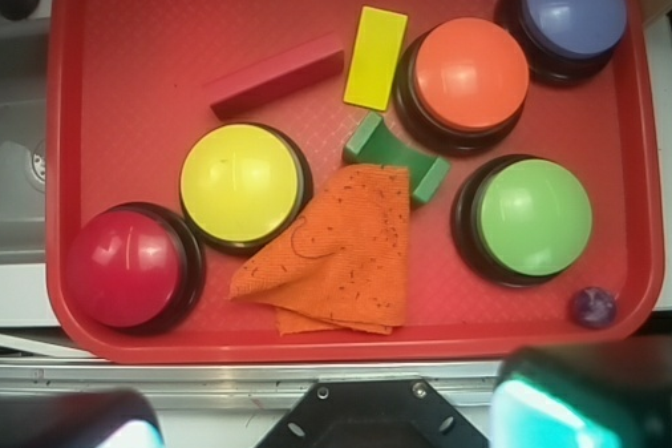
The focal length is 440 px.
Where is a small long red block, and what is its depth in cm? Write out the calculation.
Position in the image: (276, 76)
Edge pixels: (210, 104), (343, 50)
Span in pixels = sqrt((343 - 210)**2 + (104 - 50)**2) = 144 px
Actual span ~ 8.8 cm
Depth = focal length * actual span / span in pixels = 440 * 8.8 / 144 = 26.9 cm
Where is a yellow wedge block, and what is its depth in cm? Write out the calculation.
Position in the image: (373, 56)
Edge pixels: (364, 106), (385, 11)
Span in pixels = sqrt((385 - 364)**2 + (106 - 11)**2) = 97 px
Actual span ~ 6.0 cm
Depth = focal length * actual span / span in pixels = 440 * 6.0 / 97 = 27.2 cm
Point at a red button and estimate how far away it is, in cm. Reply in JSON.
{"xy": [130, 267], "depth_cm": 25.5}
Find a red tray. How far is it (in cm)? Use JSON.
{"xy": [102, 56], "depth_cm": 29.0}
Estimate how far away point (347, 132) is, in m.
0.292
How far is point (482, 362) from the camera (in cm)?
28.2
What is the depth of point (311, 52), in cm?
26.4
